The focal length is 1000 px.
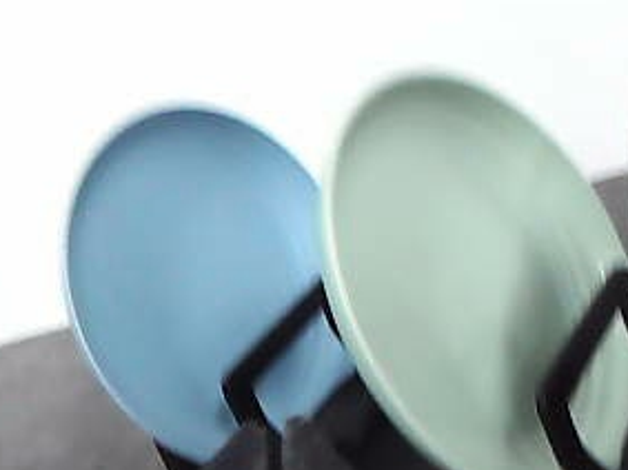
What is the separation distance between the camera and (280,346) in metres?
0.544

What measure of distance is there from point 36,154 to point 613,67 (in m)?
0.461

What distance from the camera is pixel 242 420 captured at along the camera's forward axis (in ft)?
1.695

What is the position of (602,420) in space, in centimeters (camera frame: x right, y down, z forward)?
(13.0, 8.4, 46.2)

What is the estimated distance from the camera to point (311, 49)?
29.81 inches

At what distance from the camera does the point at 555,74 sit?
0.736m

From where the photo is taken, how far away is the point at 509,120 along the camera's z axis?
50.7cm

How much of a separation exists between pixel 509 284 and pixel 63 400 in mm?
394

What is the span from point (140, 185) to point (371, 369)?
21.6 centimetres

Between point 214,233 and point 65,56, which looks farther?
point 65,56

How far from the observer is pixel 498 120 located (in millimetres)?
504

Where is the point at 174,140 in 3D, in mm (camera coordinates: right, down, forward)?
(-79, -54, 564)

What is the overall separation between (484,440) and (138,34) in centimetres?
47.4

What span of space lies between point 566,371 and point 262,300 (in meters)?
0.217

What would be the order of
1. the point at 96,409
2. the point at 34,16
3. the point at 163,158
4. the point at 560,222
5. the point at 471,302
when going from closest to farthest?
the point at 471,302 < the point at 560,222 < the point at 163,158 < the point at 96,409 < the point at 34,16

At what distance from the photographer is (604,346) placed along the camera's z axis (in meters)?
0.492

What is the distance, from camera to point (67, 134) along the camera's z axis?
819mm

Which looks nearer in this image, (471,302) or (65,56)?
(471,302)

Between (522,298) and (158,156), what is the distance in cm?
21.3

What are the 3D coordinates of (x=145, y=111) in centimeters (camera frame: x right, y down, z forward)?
(-9.2, -6.7, 54.2)

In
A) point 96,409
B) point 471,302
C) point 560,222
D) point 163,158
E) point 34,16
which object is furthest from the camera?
point 34,16

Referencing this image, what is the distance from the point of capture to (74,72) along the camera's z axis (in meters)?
0.796

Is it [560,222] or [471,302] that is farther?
[560,222]
